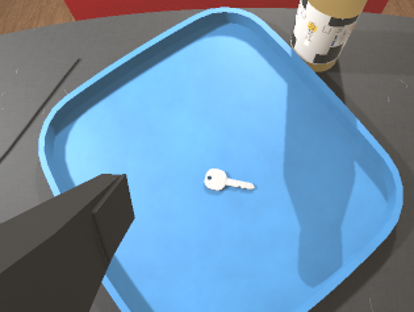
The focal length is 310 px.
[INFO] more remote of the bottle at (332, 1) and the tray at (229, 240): tray
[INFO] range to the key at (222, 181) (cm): 27.5
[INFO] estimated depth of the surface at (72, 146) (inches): 11.8
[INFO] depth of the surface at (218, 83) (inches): 12.0
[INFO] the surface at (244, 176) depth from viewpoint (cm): 27.7
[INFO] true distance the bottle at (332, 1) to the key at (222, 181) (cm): 18.0
